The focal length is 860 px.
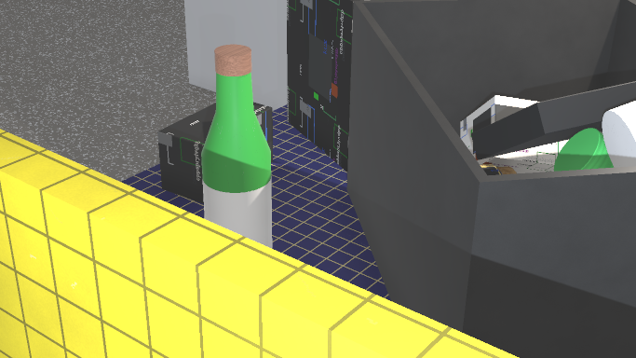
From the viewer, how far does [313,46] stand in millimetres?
1029

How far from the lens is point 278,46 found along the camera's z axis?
2.724m

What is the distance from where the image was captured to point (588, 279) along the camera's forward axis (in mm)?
578

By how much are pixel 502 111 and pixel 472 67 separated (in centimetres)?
9.2

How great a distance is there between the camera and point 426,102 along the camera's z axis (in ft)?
2.102

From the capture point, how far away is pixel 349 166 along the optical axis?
95.4 centimetres

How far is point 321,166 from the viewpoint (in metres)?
1.031

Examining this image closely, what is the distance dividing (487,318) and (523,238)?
6.5 cm

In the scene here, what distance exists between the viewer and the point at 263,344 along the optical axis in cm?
23.8

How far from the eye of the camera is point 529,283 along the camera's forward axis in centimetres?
57.1

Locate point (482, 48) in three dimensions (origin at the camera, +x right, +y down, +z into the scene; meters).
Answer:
(0.177, -0.139, 0.916)

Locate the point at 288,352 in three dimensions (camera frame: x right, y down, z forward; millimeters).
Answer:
(-8, 47, 232)

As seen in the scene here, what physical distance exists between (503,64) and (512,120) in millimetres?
223

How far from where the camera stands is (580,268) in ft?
1.877

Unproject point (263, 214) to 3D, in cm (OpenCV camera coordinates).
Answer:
(-4.7, 3.1, 75.4)
